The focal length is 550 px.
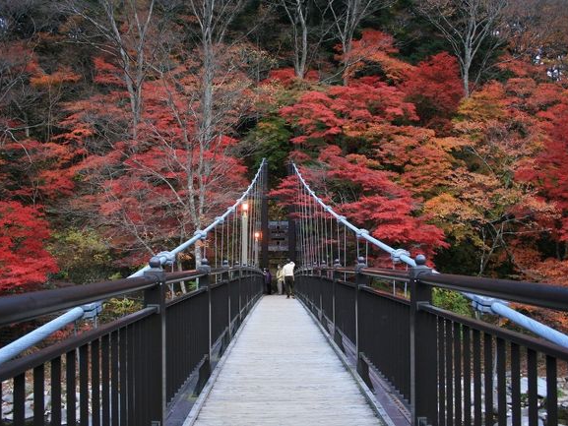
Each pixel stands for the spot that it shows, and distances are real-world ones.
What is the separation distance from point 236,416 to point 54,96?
20135 mm

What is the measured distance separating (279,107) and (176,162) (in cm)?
804

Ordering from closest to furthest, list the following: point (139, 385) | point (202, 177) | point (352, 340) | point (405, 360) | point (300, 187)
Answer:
point (139, 385)
point (405, 360)
point (352, 340)
point (202, 177)
point (300, 187)

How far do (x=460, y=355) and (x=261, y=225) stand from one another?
2251 centimetres

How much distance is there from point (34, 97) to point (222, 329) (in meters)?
16.2

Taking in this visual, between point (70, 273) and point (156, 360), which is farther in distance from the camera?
point (70, 273)

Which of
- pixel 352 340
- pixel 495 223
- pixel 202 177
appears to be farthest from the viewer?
pixel 495 223

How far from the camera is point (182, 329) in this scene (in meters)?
3.42

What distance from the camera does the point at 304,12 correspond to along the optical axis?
2741cm

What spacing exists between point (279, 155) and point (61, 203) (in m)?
9.44

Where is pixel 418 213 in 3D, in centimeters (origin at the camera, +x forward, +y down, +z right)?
(1636, 0, 398)

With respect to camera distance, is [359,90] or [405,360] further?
[359,90]

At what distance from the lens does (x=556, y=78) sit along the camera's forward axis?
21.5m

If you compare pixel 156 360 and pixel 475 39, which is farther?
pixel 475 39

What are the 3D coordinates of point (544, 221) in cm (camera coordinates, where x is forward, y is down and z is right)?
(1555, 25, 732)

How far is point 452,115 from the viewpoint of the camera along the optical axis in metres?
20.1

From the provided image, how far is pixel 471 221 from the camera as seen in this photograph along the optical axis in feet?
54.7

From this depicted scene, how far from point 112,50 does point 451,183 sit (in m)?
13.8

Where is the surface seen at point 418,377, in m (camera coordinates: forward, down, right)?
(2.73, 0.81, 0.66)

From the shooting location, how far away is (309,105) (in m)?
19.0

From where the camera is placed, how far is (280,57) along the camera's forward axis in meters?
26.3

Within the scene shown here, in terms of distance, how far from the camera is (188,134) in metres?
15.3

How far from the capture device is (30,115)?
21.8m
